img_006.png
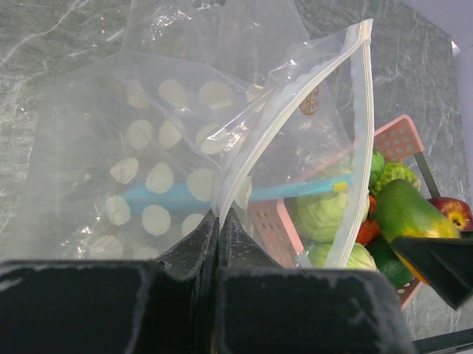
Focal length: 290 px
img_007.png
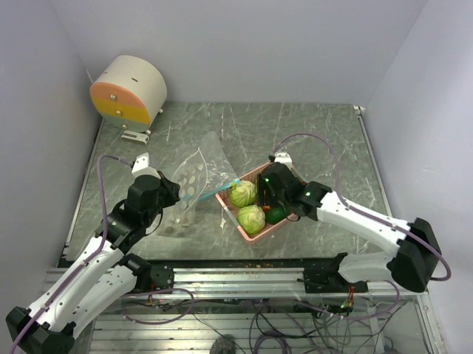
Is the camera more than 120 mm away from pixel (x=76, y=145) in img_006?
yep
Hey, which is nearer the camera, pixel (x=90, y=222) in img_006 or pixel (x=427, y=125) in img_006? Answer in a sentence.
Of pixel (x=90, y=222) in img_006 and pixel (x=427, y=125) in img_006, the camera is closer to pixel (x=90, y=222) in img_006.
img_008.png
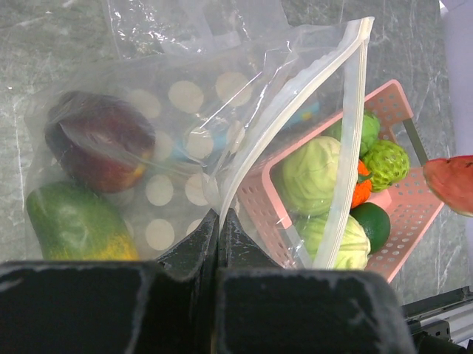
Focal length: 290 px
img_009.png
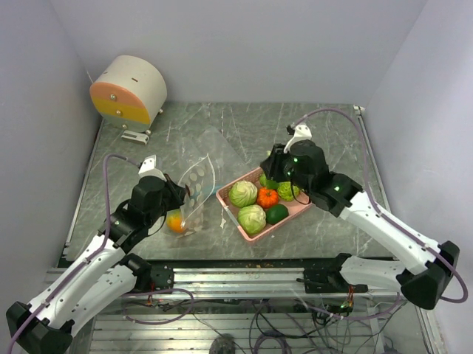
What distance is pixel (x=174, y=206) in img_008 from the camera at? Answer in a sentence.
From the lens, pixel (x=174, y=206) in img_008 is about 300 mm away.
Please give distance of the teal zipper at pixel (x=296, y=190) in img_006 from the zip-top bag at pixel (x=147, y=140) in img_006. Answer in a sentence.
From the teal zipper at pixel (x=296, y=190) in img_006 to the zip-top bag at pixel (x=147, y=140) in img_006 it is 168 mm.
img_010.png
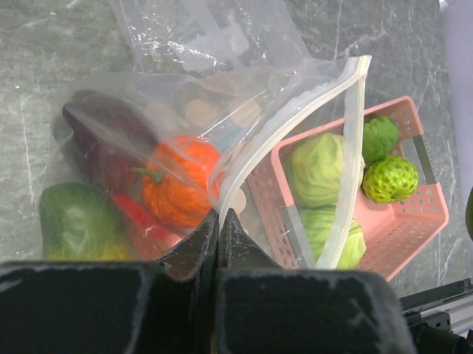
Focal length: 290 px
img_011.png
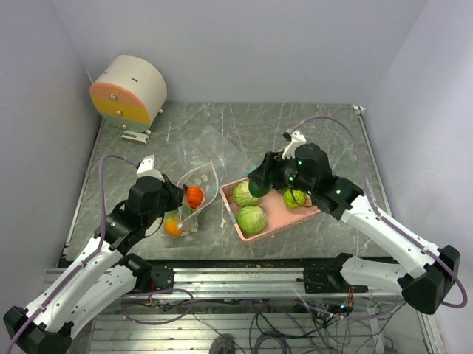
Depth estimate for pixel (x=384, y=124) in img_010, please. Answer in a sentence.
By my estimate, pixel (x=384, y=124) in img_010 is 413 mm from the camera.
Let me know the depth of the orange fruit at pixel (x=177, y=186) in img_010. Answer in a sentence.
The camera depth at the orange fruit at pixel (x=177, y=186) in img_010 is 227 mm.
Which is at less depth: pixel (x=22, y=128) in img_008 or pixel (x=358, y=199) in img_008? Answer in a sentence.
Checking pixel (x=22, y=128) in img_008 against pixel (x=358, y=199) in img_008, the one with less depth is pixel (x=22, y=128) in img_008.
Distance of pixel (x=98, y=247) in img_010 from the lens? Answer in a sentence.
The distance between the lens and pixel (x=98, y=247) in img_010 is 225 mm.
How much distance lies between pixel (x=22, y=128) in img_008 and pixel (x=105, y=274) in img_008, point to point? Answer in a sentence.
A string stretched from pixel (x=22, y=128) in img_008 to pixel (x=105, y=274) in img_008 would measure 282 mm.
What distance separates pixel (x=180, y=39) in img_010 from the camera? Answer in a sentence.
The z-distance from the camera to pixel (x=180, y=39) in img_010 is 345 mm.
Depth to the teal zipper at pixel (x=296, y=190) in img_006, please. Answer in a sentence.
The image puts the teal zipper at pixel (x=296, y=190) in img_006 at a depth of 303 mm.
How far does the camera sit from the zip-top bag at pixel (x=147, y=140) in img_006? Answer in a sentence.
The zip-top bag at pixel (x=147, y=140) in img_006 appears at a camera distance of 314 mm.
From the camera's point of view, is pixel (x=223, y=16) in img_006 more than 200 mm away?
yep
